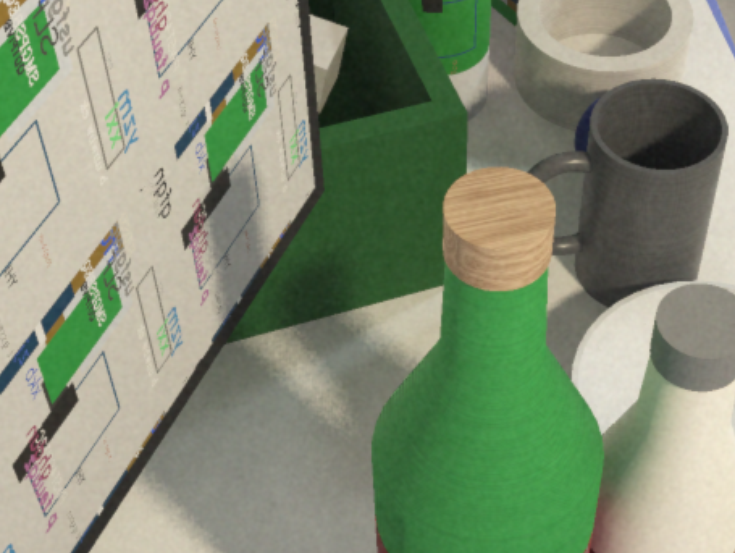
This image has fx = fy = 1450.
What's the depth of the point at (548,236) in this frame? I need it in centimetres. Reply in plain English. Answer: Depth: 38.2 cm.
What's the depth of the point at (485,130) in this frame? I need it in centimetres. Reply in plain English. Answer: Depth: 83.3 cm.
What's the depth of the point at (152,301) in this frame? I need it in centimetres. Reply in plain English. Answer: Depth: 50.0 cm.
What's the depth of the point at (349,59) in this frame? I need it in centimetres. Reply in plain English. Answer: Depth: 83.9 cm.
